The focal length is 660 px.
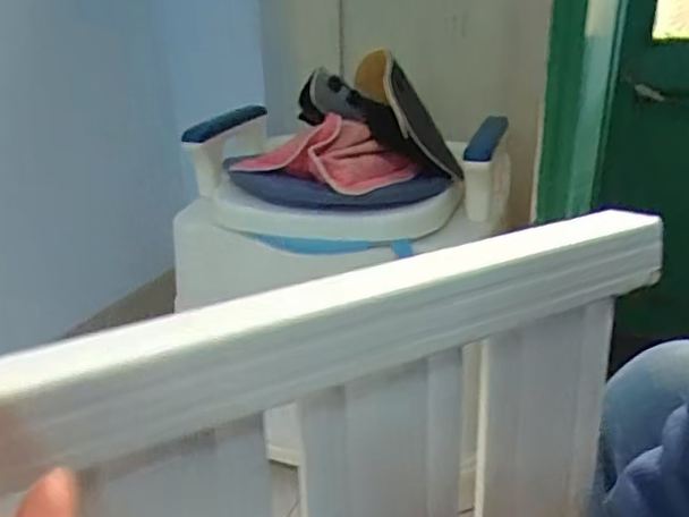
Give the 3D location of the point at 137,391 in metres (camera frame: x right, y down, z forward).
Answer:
(-0.079, 0.051, 0.253)

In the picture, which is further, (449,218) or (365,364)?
(449,218)

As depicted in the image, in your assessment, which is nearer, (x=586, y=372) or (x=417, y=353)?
(x=417, y=353)

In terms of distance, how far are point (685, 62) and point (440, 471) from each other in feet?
3.873

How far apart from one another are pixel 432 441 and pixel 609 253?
0.472ft

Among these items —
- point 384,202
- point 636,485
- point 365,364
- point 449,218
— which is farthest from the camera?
point 449,218

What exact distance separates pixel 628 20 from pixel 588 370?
92.2cm

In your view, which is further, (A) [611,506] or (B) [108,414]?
(A) [611,506]

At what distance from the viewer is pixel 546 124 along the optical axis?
68.9cm

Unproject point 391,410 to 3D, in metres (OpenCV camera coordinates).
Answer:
(0.025, 0.079, 0.345)

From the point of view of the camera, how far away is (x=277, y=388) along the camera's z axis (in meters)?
0.282

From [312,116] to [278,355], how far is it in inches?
30.68

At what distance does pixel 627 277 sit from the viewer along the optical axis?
37.8 centimetres

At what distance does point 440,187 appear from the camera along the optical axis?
3.023 feet

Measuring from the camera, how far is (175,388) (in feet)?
0.855

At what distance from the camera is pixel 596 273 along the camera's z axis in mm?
366

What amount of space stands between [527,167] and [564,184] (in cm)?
39.0

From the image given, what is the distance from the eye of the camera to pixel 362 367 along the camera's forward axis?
303 mm

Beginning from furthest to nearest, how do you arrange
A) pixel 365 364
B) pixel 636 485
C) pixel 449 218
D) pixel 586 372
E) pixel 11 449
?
pixel 449 218 > pixel 586 372 > pixel 636 485 > pixel 365 364 > pixel 11 449

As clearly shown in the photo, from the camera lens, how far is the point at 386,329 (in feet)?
0.997

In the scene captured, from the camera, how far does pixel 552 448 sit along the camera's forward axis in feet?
1.378

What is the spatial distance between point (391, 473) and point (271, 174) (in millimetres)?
605

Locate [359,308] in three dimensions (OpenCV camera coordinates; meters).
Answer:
(0.007, 0.022, 0.294)
